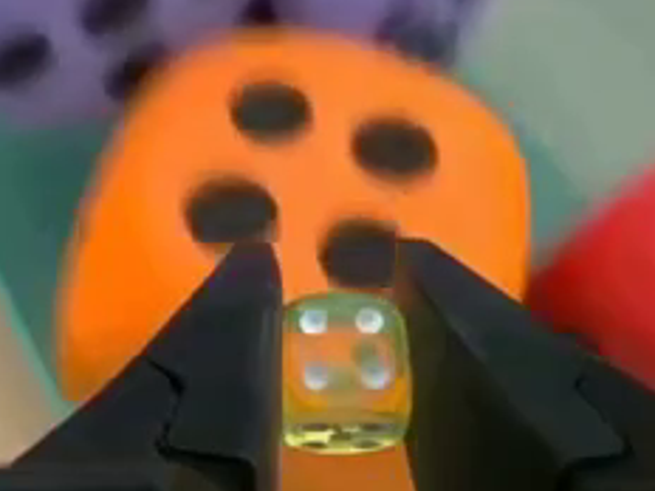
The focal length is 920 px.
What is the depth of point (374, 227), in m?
0.161
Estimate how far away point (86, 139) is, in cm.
26.3
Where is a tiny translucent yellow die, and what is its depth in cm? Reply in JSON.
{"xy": [343, 376], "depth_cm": 9.4}
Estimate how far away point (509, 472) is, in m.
0.066
